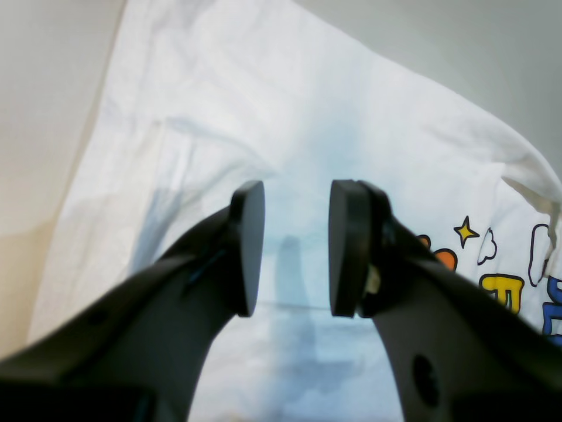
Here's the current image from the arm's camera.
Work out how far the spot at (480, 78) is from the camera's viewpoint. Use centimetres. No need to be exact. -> 26 cm
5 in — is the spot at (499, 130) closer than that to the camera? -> no
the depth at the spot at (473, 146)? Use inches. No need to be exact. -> 10 in
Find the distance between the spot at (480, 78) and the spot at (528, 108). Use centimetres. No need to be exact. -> 7 cm
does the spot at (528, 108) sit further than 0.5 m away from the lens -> no
